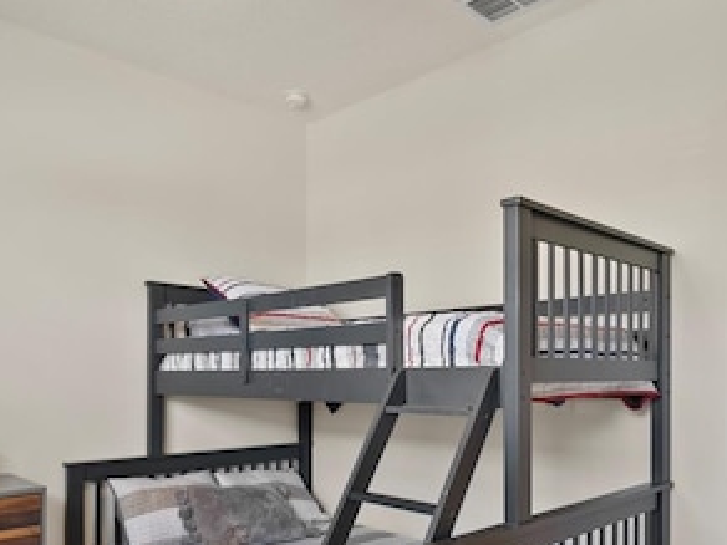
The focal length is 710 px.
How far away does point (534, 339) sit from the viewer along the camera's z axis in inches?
77.2

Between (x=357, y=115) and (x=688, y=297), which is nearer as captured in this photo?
(x=688, y=297)

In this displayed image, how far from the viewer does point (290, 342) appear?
2.68m

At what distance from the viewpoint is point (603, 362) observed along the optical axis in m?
2.30

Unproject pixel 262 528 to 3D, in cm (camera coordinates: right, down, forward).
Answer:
(-46, 117, 307)

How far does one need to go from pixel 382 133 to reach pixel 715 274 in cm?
188

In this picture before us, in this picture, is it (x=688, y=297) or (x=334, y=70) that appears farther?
(x=334, y=70)

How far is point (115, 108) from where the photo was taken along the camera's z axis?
11.2ft

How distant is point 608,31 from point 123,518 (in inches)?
112

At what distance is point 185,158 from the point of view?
12.1 ft

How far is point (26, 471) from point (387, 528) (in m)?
1.79

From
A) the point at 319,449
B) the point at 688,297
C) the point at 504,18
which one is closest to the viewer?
the point at 688,297

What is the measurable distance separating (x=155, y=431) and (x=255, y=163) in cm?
162

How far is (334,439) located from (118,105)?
2044 mm

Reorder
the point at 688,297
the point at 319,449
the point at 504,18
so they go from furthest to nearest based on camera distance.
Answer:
1. the point at 319,449
2. the point at 504,18
3. the point at 688,297

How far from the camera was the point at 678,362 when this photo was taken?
2.70 metres

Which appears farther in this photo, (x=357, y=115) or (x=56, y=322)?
(x=357, y=115)

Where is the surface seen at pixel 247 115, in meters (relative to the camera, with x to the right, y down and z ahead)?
(-0.66, -0.86, 4.04)

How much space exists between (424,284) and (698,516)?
1.59 m

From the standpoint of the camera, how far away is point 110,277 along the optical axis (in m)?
3.30

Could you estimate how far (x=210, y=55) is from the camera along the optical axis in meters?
3.44

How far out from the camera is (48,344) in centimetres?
304

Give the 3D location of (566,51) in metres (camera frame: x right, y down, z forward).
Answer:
(0.84, -0.91, 3.19)
